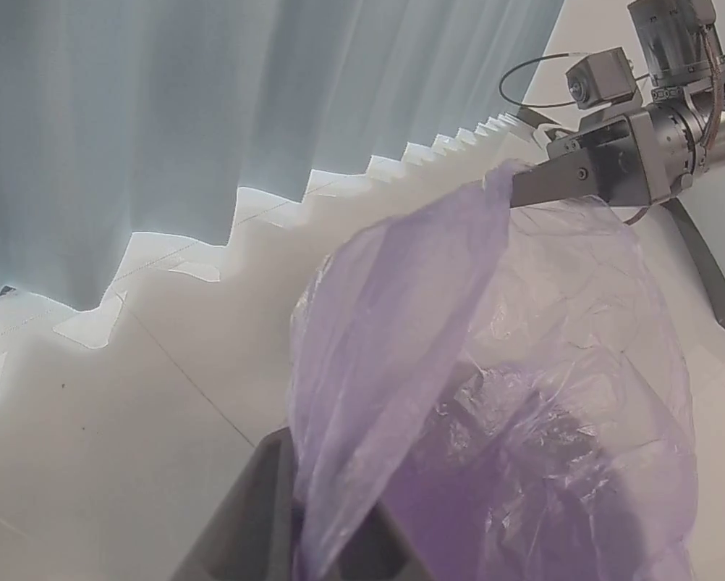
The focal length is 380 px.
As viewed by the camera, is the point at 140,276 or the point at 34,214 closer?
the point at 34,214

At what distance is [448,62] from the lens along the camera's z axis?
0.87 meters

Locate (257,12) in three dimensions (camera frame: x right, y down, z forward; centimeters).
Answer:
(-9.8, -28.2, 30.8)

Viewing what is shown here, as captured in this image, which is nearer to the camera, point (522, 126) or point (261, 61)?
point (261, 61)

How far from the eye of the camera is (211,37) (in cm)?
31.8

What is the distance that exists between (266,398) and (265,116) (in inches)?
16.92

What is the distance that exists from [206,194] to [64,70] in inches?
10.74

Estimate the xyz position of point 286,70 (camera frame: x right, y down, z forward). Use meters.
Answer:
(-0.108, -0.334, 0.503)

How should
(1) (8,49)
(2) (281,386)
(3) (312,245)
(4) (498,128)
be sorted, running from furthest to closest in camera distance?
(4) (498,128)
(3) (312,245)
(2) (281,386)
(1) (8,49)

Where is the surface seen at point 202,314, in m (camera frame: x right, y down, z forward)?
(-0.208, 0.035, 0.465)

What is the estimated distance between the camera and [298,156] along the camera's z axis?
0.61 meters

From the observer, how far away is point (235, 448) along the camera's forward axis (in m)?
0.37

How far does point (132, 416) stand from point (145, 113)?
34.2cm

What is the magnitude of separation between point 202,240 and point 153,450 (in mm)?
300

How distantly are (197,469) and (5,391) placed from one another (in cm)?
23.1

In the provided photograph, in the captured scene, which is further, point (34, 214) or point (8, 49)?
point (34, 214)

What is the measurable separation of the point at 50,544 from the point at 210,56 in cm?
51.4

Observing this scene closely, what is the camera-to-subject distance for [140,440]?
1.088 ft

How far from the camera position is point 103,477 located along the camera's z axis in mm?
292

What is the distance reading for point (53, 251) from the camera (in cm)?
30.0

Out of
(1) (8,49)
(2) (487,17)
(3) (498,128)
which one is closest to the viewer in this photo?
(1) (8,49)

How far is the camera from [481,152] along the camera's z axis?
4.209 ft

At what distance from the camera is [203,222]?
49.1cm
